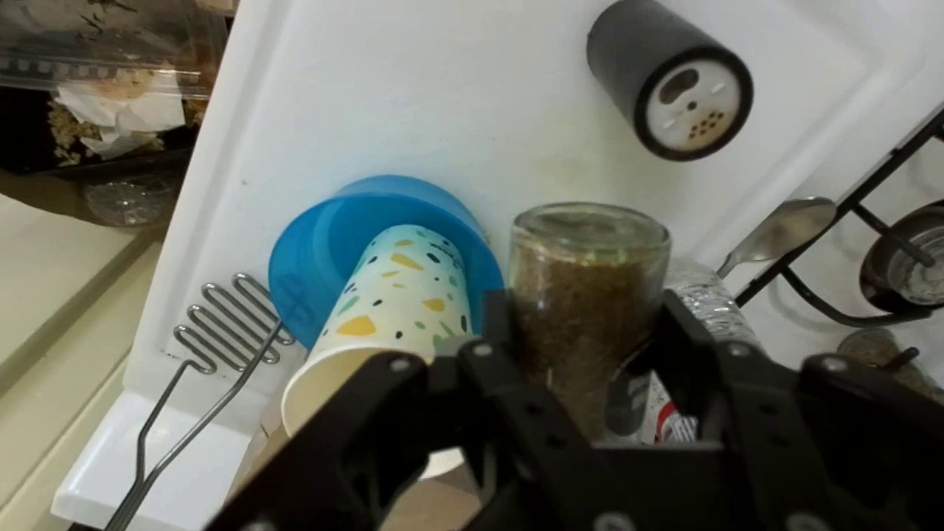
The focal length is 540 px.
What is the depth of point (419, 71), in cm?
25.8
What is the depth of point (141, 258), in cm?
58.5
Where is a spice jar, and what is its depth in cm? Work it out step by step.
Pixel: (585, 296)
Edge pixels: (512, 301), (648, 333)
Apparent size = √((648 − 512)² + (333 − 301)²) = 140 px
Real size ≈ 3.6 cm
Distance from the camera = focal length × real size / apparent size = 540 × 3.6 / 140 = 13.9 cm
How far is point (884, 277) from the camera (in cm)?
38.4
